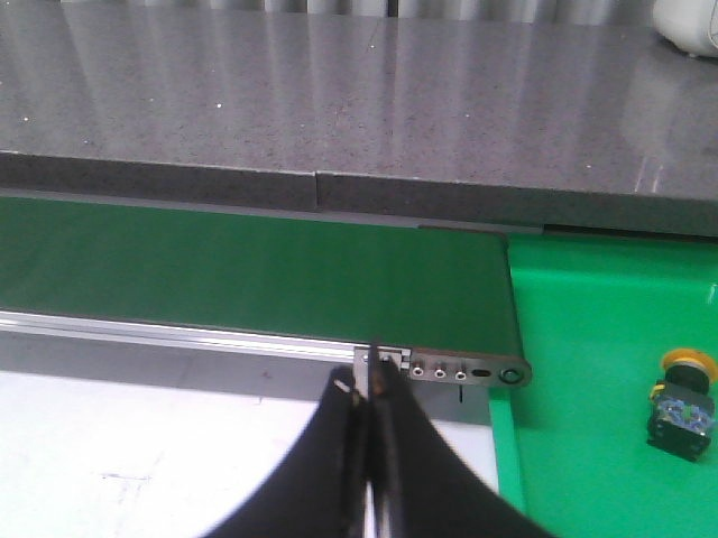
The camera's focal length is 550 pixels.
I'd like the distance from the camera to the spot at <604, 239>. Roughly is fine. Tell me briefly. From where the picture was taken, the spot at <604, 239> is about 54cm away.
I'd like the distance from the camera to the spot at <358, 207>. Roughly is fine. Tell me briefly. From where the picture was taken, the spot at <358, 207> is about 55cm away.
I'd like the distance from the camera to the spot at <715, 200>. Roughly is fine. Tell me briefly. From where the picture was taken, the spot at <715, 200> is about 50cm away.
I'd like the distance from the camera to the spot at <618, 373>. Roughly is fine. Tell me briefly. From where the picture was taken, the spot at <618, 373> is about 45cm away.
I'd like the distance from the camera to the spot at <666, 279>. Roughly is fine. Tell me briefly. From where the picture was taken, the spot at <666, 279> is about 54cm away.
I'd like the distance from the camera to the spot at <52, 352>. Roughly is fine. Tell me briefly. From where the picture was taken, the spot at <52, 352> is about 47cm away.
